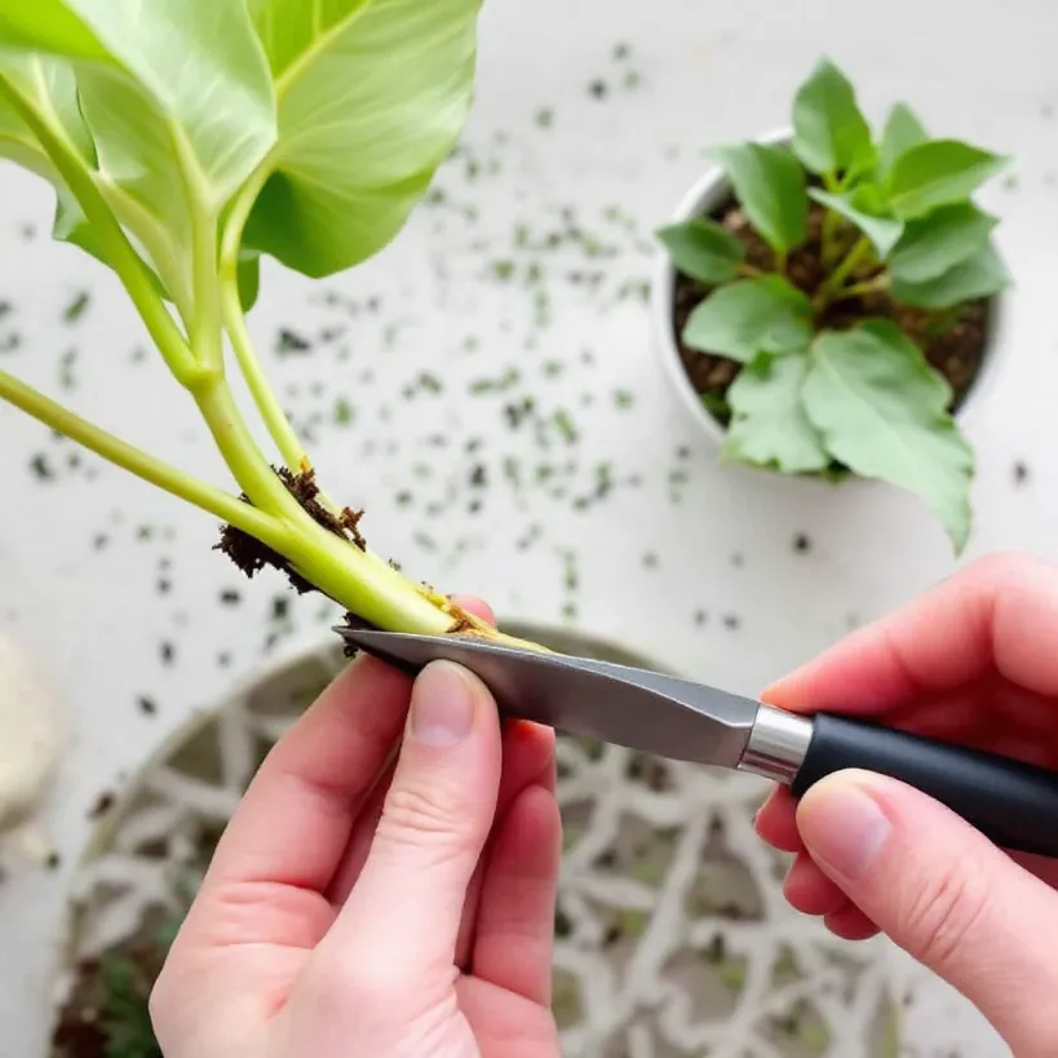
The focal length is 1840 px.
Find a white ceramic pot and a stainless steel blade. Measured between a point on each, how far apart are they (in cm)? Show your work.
White ceramic pot: pixel (665, 293), depth ≈ 51.1 cm
Stainless steel blade: pixel (587, 694), depth ≈ 39.2 cm
Gap across the image ≈ 10.3 cm
Depth gap = 51.1 − 39.2 = 11.9 cm
Distance = √(gap across the image² + depth gap²) = √(10.3² + 11.9²) = 15.7 cm
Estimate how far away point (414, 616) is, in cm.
40.2
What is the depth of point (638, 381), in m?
0.551
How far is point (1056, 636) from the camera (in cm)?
42.0
